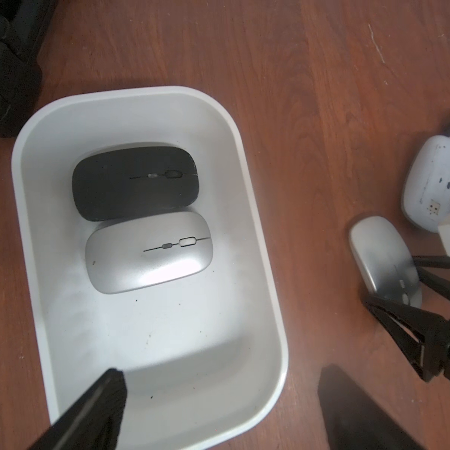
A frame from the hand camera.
Hit the black mouse located at x=136, y=182 sideways toward the farthest side edge of the frame. Which way is that, left or right? Right
Viewing this photo on a small screen that starts at the top and scrolls down, which of the black mouse located at x=136, y=182 or the silver mouse located at x=149, y=250 comes into view first? The black mouse
Which half of a mirrored copy of this photo contains the silver mouse located at x=149, y=250, left or right? Right
